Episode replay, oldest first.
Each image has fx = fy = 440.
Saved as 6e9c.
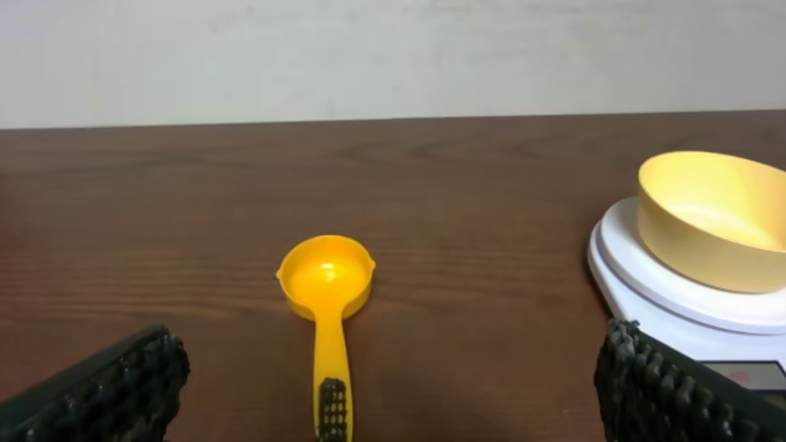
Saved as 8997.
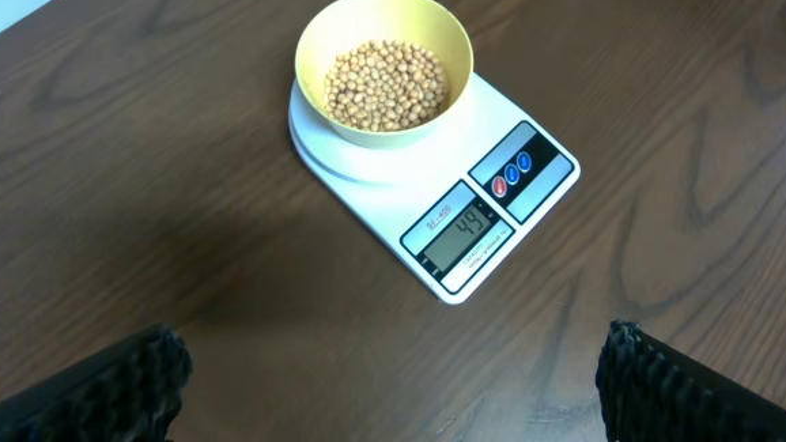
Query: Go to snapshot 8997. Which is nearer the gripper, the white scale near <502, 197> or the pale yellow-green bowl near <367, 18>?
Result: The white scale
